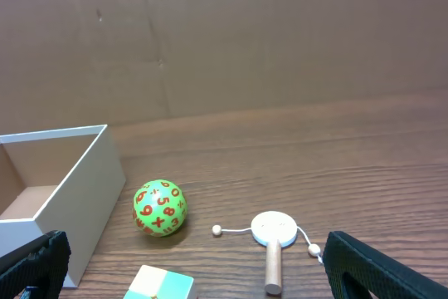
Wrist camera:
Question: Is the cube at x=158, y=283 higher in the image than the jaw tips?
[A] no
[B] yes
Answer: [A]

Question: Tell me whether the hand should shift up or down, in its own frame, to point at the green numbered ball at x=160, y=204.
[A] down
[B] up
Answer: [A]

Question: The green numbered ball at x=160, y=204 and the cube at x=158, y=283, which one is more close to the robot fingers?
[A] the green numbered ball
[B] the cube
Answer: [B]

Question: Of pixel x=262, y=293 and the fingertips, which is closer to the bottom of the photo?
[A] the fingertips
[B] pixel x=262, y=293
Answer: [B]

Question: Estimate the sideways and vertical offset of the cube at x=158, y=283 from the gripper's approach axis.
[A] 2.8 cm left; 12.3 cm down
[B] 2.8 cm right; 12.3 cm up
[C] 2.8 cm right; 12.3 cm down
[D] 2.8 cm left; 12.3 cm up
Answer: [A]

